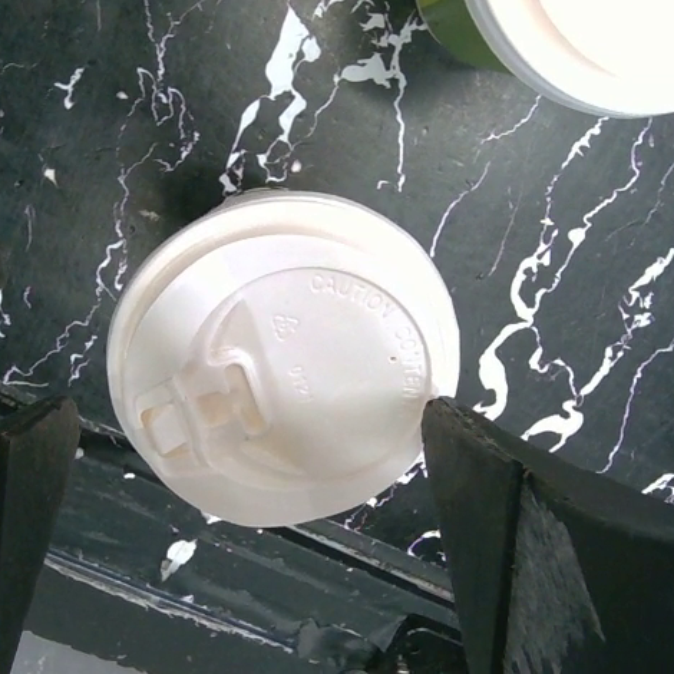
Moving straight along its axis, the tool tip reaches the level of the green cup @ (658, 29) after 1.8 inches.
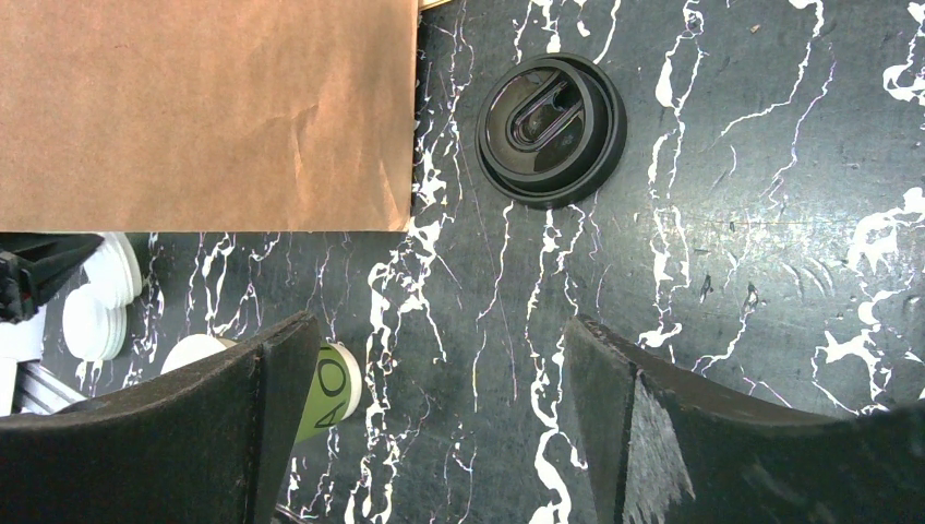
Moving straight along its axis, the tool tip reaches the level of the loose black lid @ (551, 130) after 5.6 inches.
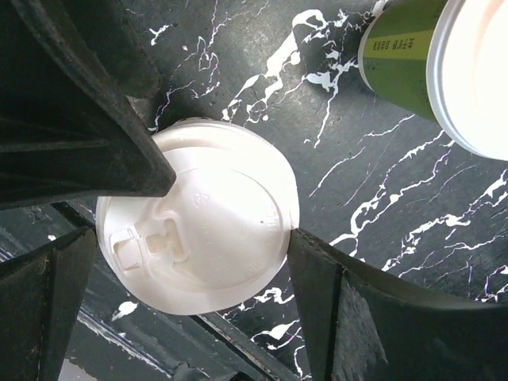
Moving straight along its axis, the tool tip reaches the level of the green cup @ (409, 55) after 2.6 inches.
